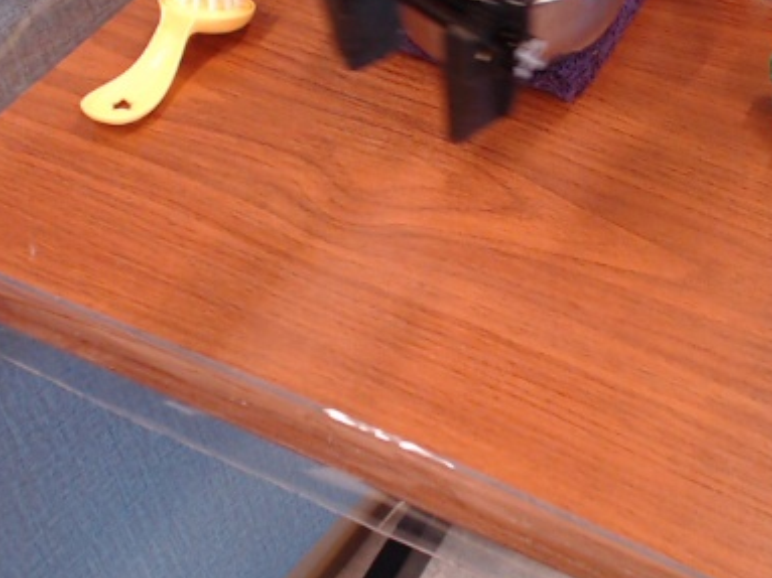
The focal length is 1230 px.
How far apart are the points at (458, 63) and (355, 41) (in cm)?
6.6
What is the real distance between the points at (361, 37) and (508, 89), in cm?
6.1
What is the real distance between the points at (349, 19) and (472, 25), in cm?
7.0
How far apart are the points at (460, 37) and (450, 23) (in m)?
0.009
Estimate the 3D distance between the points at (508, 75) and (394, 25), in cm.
6.0
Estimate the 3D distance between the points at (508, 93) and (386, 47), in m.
0.06
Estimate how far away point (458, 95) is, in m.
0.39
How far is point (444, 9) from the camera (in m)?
0.39
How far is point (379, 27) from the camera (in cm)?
43.9
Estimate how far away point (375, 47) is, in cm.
44.3
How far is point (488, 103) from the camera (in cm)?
40.9
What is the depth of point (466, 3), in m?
0.39
